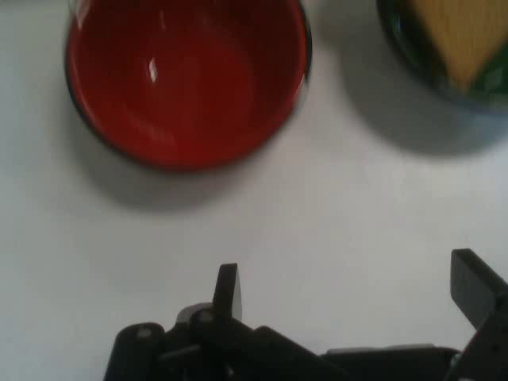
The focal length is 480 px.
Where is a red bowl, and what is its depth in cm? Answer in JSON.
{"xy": [186, 78], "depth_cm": 34.3}
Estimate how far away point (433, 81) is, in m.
0.315
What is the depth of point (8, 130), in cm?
34.1
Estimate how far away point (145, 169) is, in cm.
33.7
